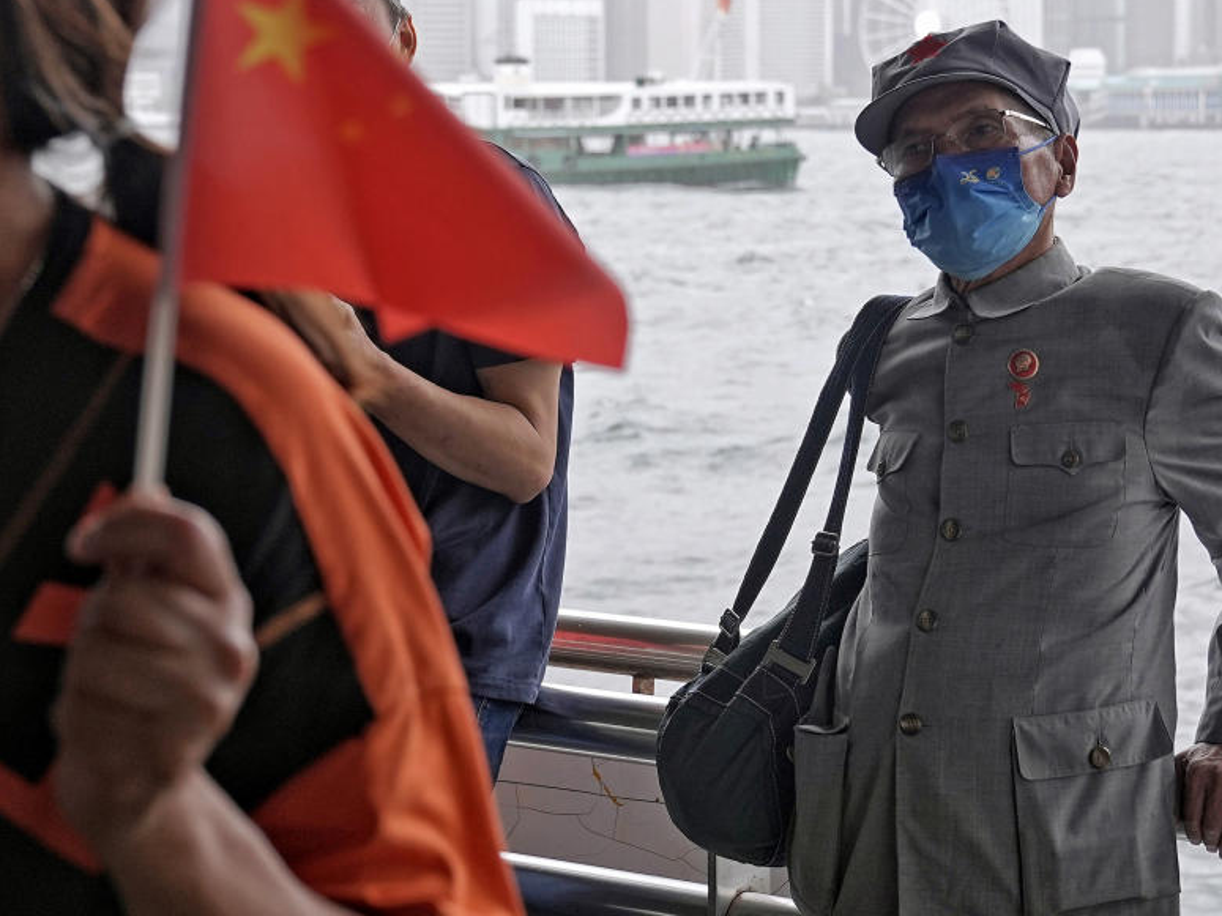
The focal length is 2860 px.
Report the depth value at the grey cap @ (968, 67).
2.43 meters
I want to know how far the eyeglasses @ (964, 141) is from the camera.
2.49 meters
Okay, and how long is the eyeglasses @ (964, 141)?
0.15 meters
